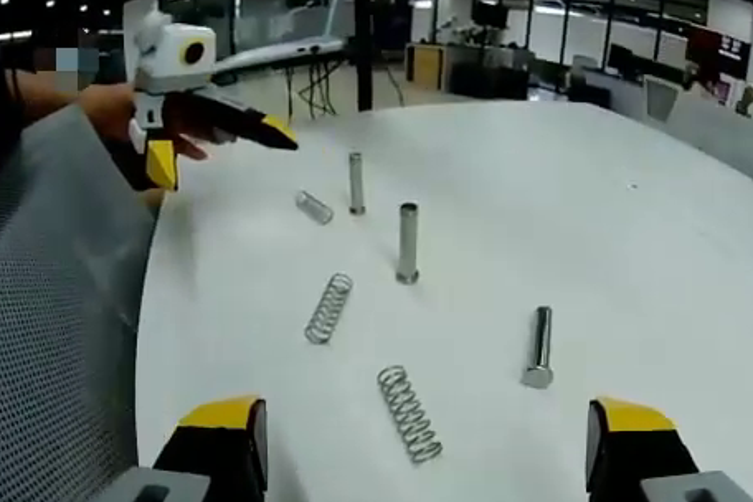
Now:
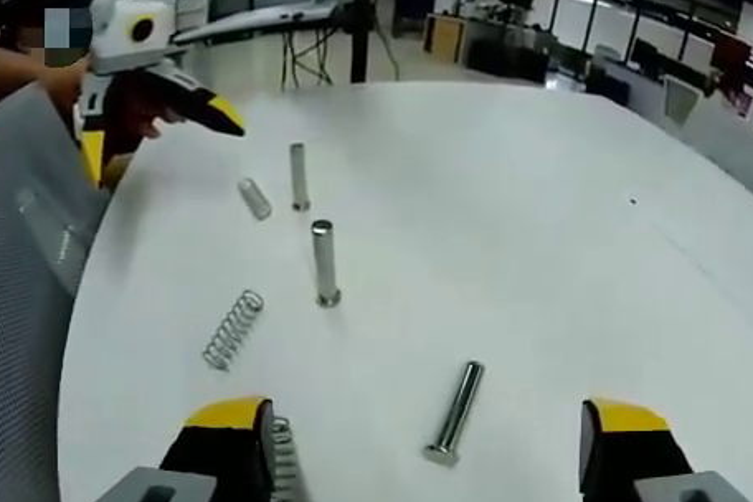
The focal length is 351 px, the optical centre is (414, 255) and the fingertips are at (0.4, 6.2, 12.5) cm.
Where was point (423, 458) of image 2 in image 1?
[522, 384]
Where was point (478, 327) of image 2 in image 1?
[535, 286]
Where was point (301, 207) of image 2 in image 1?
[358, 211]
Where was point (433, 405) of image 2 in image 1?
[517, 345]
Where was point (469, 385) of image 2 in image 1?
[543, 323]
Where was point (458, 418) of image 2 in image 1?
[542, 347]
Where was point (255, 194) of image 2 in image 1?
[313, 202]
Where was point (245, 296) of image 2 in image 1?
[335, 279]
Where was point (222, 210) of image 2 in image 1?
[281, 220]
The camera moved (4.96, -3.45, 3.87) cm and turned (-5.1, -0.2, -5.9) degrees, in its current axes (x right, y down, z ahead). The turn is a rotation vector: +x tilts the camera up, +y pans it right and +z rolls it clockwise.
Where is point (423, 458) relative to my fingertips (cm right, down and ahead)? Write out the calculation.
Same point in image 1: (522, 384)
Lens distortion: too large to triangulate
Estimated depth ~ 14.8 cm
Right of the camera ~ 0.4 cm
Down from the camera ~ 9.7 cm
From the fingertips = (right, down, depth) - fingertips = (0.4, 9.7, 14.8) - (0.4, 6.2, 12.5) = (0.0, 3.5, 2.3) cm
Between the fingers? no
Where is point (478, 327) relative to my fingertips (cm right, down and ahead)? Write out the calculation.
Same point in image 1: (535, 286)
Lens distortion: small
With the camera's turn undone = (535, 286) rotated by (5.1, 0.2, 5.9) degrees = (533, 267)
Parallax in y = 267 - 327 = -60 px
Pixels from centre = 267 - 255 = 12 px
Depth = (focal length * move down - pixels from centre * move ahead) / parallax = (351 * (-3.45) - 12 * 3.87) / (-60) = (-1210.95 - 46.44) / (-60) = -1257.39 / (-60) = 21.0 cm
Right of the camera = (x - centre x) * depth / focal length = (478 - 414) * 21.0 / 351 = 3.8 cm
Down from the camera = (y - centre y) * depth / focal length = (327 - 255) * 21.0 / 351 = 4.3 cm
From the fingertips = (right, down, depth) - fingertips = (3.8, 4.3, 21.0) - (0.4, 6.2, 12.5) = (3.4, -1.9, 8.5) cm
Between the fingers? no
